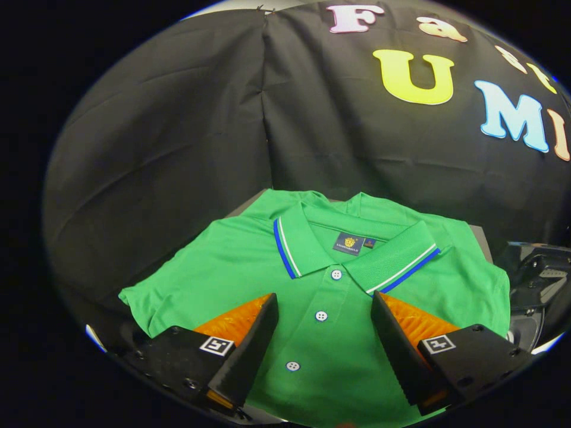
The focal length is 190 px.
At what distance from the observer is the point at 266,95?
0.649m

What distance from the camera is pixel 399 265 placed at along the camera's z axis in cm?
14.5

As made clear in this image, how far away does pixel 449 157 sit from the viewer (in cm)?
51.0

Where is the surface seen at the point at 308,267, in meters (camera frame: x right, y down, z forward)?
(0.020, 0.056, 0.171)

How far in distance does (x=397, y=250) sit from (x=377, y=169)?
0.658m

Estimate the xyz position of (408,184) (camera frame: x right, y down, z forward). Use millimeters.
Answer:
(483, -144, 661)

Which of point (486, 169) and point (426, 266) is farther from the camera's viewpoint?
point (486, 169)

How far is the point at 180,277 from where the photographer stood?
0.583 feet

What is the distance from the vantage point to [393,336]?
7.2 cm

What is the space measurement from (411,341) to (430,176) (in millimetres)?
767

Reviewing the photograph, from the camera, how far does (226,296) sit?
0.154 meters

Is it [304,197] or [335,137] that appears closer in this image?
[304,197]

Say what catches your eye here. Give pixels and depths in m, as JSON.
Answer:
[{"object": "green polo shirt", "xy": [323, 285], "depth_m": 0.151}]

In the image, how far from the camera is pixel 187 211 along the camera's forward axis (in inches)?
25.30

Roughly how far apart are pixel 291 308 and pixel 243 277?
0.058m

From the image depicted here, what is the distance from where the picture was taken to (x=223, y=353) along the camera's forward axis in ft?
0.191

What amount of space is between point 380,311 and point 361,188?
2.495 feet

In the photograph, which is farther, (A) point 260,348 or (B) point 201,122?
(B) point 201,122
